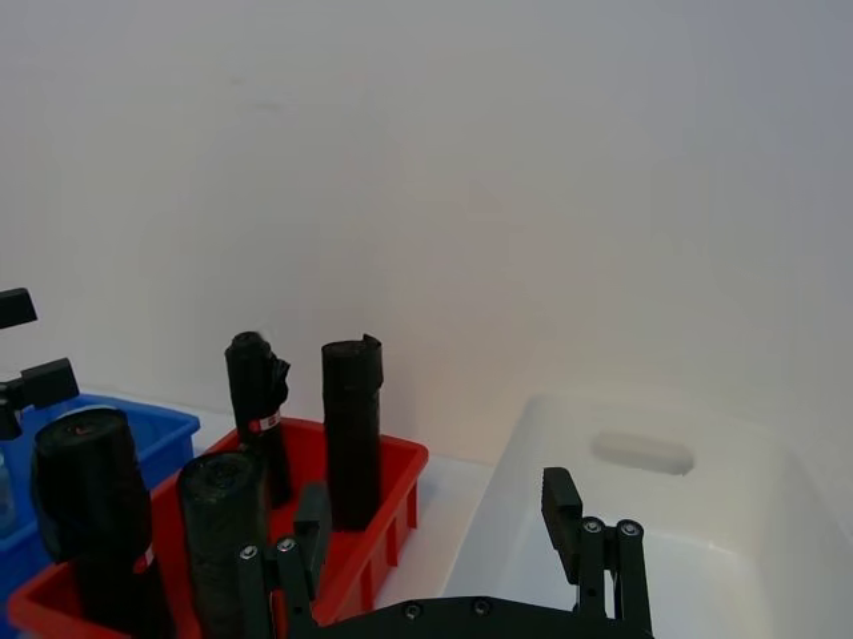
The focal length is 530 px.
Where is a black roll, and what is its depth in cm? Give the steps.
Position in the image: (351, 362)
Edge pixels: (325, 432), (379, 432)
Size in the image = 379 − 325 = 54 px
True size ≈ 4.2 cm
Distance from the camera = focal length × true size ÷ size in the image = 530 × 4.2 ÷ 54 = 41.2 cm
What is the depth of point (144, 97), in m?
0.54
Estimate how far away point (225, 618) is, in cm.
24.3
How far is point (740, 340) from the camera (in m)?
0.43
